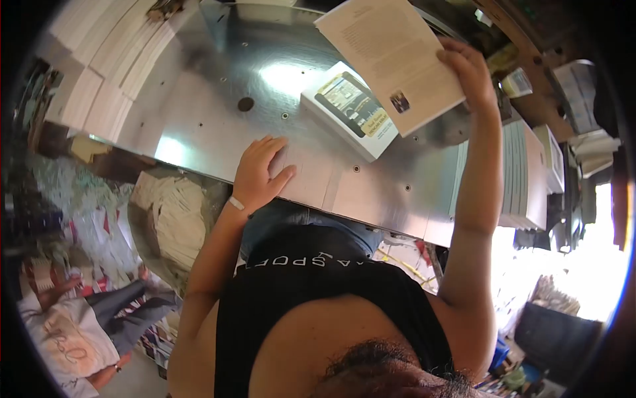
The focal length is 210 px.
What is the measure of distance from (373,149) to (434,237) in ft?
0.964

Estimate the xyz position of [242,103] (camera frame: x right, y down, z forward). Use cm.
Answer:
(-16.0, -22.1, 41.5)

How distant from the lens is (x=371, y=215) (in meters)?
0.473

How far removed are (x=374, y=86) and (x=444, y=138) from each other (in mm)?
507

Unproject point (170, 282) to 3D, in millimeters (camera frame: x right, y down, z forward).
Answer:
(-481, 282, 530)

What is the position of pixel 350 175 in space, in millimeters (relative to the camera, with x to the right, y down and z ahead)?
(83, -53, 447)

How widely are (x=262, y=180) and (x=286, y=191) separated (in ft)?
0.244

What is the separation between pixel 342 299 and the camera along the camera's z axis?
20.2cm

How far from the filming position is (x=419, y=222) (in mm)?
621

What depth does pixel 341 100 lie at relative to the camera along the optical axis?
1.330ft

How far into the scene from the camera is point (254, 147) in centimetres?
39.6

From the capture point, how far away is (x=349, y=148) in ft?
1.463

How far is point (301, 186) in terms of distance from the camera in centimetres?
44.0

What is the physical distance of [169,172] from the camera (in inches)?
25.37

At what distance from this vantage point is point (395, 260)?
122.4 centimetres
